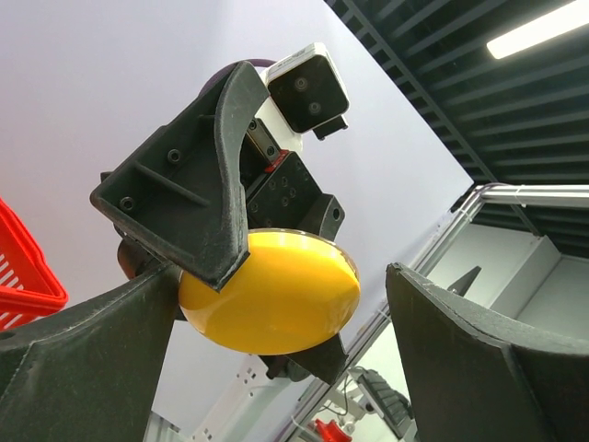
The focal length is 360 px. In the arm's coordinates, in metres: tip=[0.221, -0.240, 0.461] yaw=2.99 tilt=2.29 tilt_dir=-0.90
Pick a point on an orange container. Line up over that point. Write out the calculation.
Orange container: at (19, 306)
Spot straight below the gripper: (222, 342)
Error right in the image ≈ -0.209 m
Error up in the image ≈ 0.245 m
Image right, in the arm's axes = (cos(yaw), sin(yaw)) = (cos(2.99), sin(2.99)) = (-0.989, 0.151)
Image up, in the arm's axes = (-sin(yaw), cos(yaw)) = (-0.151, -0.989)
Move = error right * image right + error up * image up = -0.209 * (-0.989, 0.151) + 0.245 * (-0.151, -0.989) = (0.170, -0.274) m
New position = tip + move = (0.221, -0.240) + (0.170, -0.274) = (0.391, -0.514) m
Length of the move = sqrt(0.170^2 + (-0.274)^2) = 0.322 m
Lined up to begin with (within 0.02 m)? 0.322 >= 0.02, so no
